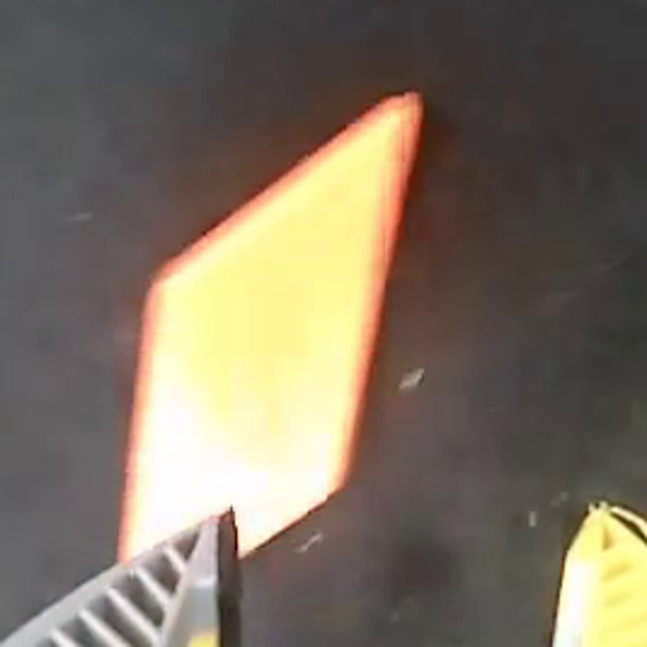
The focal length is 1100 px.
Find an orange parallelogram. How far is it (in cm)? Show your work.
Pixel: (265, 333)
Edges: (145, 299), (375, 348)
Span in pixels = √((375 - 145)² + (348 - 299)²) = 235 px
Physical span ≈ 3.2 cm
Distance = focal length × physical span / span in pixels = 1100 × 3.2 / 235 = 15.0 cm
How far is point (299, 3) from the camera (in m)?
0.13
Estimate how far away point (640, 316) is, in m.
0.14
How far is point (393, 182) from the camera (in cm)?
13.8
